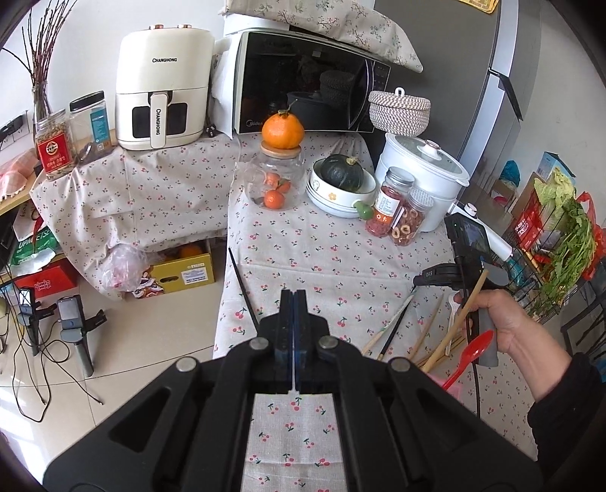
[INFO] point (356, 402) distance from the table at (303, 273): 33.3 centimeters
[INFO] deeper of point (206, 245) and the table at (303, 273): point (206, 245)
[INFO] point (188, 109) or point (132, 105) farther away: point (188, 109)
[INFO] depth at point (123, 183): 41.5 centimeters
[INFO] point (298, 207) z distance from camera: 50.7 centimeters
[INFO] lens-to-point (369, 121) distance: 62.3 centimeters
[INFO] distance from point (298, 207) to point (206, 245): 30.9 centimeters
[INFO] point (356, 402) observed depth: 4.9 centimeters
